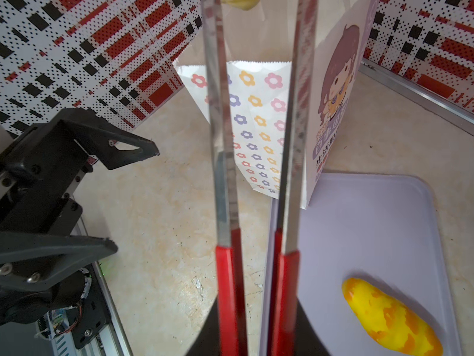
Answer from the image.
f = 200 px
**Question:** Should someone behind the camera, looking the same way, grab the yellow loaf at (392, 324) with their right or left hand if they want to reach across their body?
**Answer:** left

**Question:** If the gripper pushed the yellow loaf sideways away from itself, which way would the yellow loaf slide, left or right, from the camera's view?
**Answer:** right

